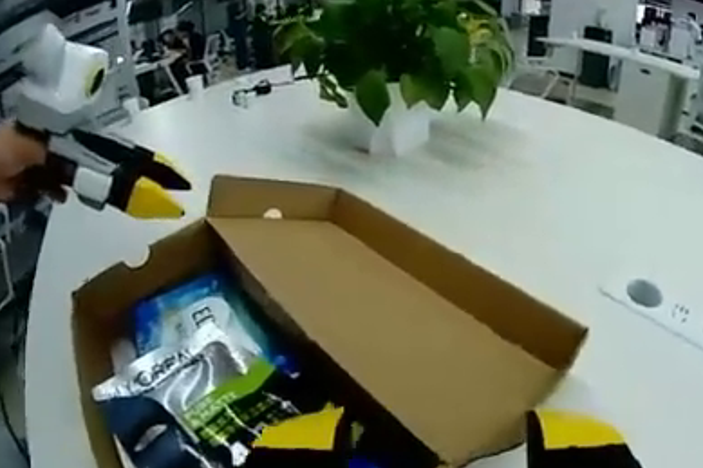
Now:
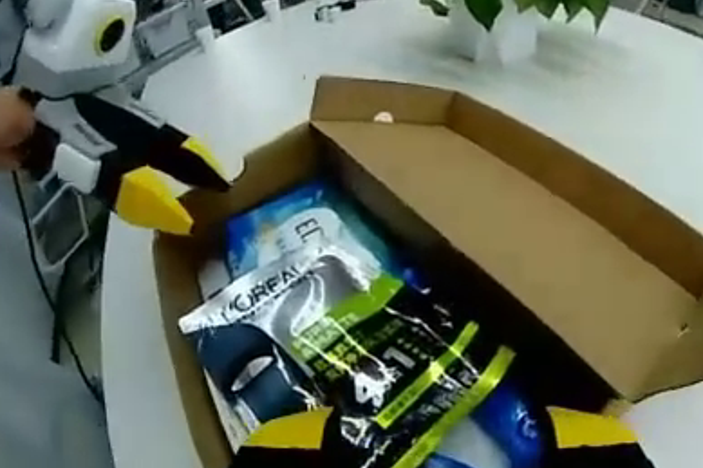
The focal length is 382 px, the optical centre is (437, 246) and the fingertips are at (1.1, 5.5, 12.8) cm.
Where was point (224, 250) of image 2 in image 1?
[133, 331]
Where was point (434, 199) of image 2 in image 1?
[302, 295]
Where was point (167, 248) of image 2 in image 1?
[83, 321]
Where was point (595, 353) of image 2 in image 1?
[426, 429]
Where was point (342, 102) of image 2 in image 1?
[235, 199]
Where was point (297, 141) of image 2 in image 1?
[194, 235]
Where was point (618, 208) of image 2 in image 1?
[479, 294]
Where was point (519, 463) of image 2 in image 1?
out of view
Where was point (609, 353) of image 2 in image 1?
[440, 427]
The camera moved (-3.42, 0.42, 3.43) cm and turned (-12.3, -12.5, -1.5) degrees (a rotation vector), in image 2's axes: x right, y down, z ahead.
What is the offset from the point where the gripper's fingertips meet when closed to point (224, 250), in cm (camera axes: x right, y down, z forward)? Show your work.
In image 1: (133, 331)
Lens distortion: too large to triangulate
Estimated depth ≈ 28.1 cm
Right of the camera ≈ -17.6 cm
Down from the camera ≈ 0.3 cm
Offset = (right, down, depth) - fingertips = (-17.6, 0.3, 28.1) - (1.1, 5.5, 12.8) = (-18.7, -5.2, 15.3) cm
If I closed now, would that point be between the fingertips? no
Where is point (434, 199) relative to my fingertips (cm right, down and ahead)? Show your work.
In image 1: (302, 295)
Lens distortion: too large to triangulate
Estimated depth ≈ 22.2 cm
Right of the camera = (x - centre x) × depth / focal length = (434 - 437) × 22.2 / 382 = -0.2 cm
Down from the camera = (y - centre y) × depth / focal length = (199 - 246) × 22.2 / 382 = -2.7 cm
Offset = (right, down, depth) - fingertips = (-0.2, -2.7, 22.2) - (1.1, 5.5, 12.8) = (-1.3, -8.2, 9.4) cm
If I closed now, would that point be between the fingertips? no
